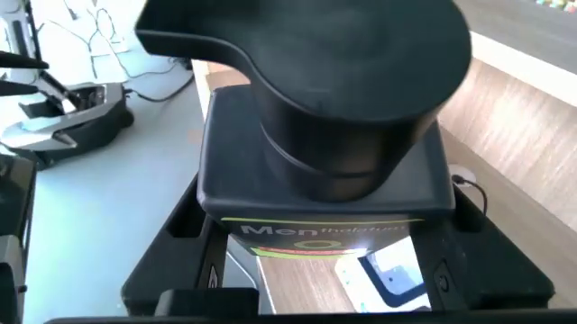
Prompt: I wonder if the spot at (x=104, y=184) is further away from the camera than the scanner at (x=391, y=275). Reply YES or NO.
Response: YES.

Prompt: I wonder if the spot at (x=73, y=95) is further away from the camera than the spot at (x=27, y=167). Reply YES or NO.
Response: YES.

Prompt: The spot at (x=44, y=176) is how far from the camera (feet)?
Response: 5 ft.

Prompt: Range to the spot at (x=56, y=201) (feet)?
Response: 5 ft.

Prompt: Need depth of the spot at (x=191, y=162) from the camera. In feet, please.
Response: 6 ft.

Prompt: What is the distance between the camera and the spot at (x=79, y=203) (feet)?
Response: 5 ft.

